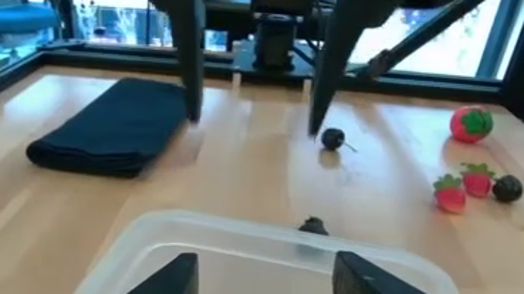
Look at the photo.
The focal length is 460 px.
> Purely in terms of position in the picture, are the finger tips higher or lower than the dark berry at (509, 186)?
lower
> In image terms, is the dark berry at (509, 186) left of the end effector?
no
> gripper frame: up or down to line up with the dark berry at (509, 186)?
down
